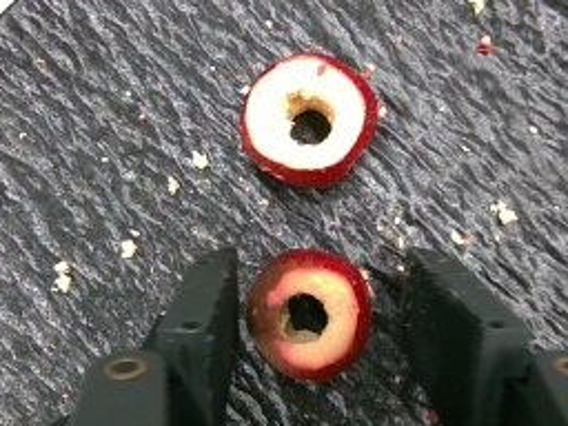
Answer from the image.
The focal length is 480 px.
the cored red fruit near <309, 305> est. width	26 millimetres
